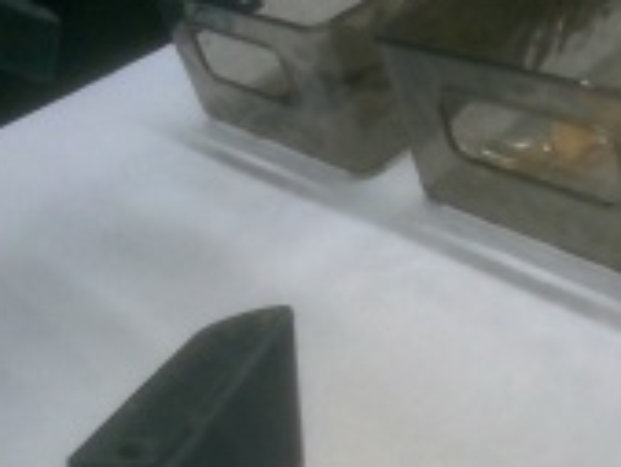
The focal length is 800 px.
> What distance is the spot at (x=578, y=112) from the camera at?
9.6 in
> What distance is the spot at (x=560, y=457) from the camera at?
8.8 in
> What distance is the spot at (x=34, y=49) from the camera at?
12.7 in
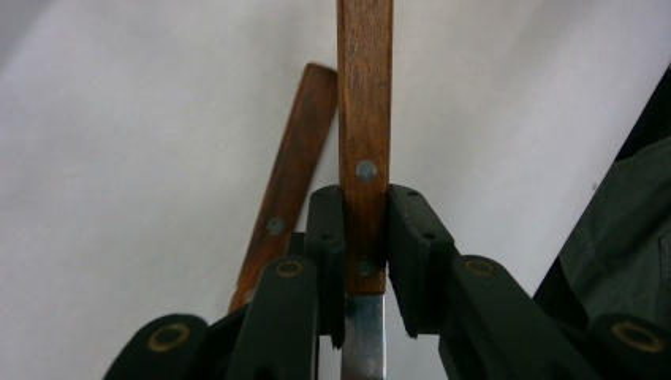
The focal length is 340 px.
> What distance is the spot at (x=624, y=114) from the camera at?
6.7 in
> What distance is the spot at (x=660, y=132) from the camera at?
9.6 in
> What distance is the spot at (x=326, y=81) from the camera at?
5.0 in
